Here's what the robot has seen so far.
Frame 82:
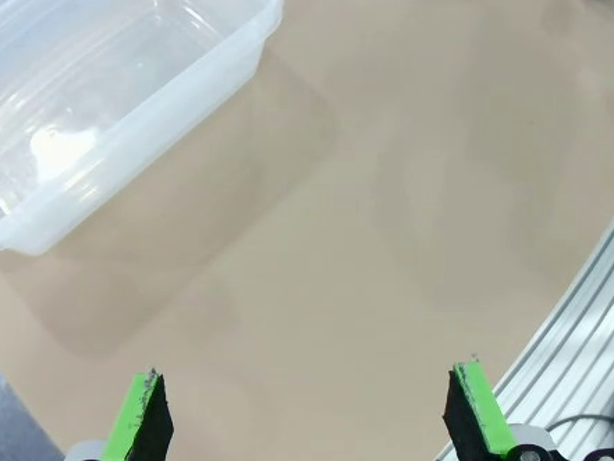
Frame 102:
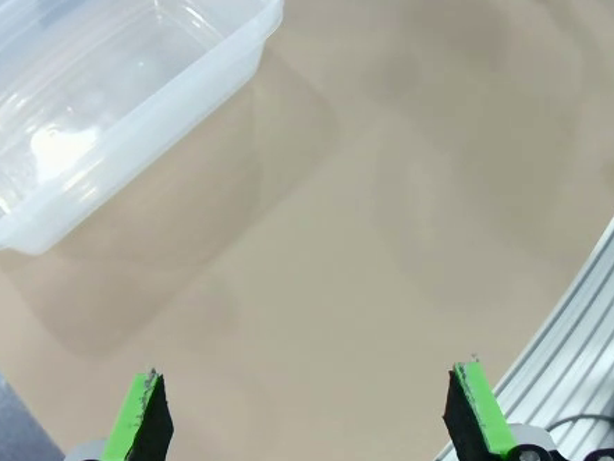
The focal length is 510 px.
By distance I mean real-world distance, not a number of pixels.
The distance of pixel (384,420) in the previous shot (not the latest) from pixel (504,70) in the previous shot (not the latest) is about 40.9 cm.
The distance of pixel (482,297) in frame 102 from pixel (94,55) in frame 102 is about 45.8 cm.
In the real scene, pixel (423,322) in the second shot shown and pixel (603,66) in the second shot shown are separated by 43.9 cm, point to point.
